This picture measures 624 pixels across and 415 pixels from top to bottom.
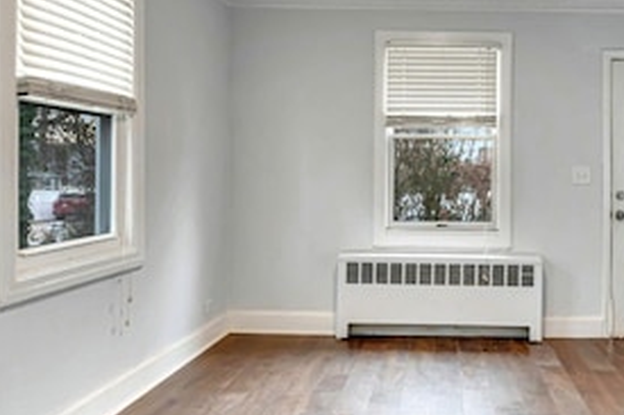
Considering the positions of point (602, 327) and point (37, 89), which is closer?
point (37, 89)

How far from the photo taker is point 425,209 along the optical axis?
16.4ft

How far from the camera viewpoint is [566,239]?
4758 millimetres

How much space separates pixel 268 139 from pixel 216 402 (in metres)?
2.06

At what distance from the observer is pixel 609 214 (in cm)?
469

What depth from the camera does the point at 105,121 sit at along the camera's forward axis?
11.8 feet

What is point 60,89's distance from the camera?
297 centimetres

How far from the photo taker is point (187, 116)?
4.40 meters

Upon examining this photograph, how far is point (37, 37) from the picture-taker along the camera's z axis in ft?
9.61

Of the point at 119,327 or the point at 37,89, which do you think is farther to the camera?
the point at 119,327

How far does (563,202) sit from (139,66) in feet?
9.47

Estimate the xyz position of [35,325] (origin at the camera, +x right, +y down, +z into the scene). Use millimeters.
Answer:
(-1028, 448, 2977)

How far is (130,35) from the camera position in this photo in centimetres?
365

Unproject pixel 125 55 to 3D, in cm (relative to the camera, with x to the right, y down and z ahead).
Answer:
(-86, -74, 361)

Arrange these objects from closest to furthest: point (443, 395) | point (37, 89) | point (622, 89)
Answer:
point (37, 89)
point (443, 395)
point (622, 89)

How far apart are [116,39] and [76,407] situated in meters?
1.66

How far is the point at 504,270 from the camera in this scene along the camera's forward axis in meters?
4.68

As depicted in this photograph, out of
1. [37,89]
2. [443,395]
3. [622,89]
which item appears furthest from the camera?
[622,89]

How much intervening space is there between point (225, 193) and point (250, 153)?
34 cm

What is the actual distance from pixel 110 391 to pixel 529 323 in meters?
2.65

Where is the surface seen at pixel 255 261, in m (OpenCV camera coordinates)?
(-0.36, 0.38, 5.18)

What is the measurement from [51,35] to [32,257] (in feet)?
2.87

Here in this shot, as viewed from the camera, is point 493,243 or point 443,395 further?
point 493,243
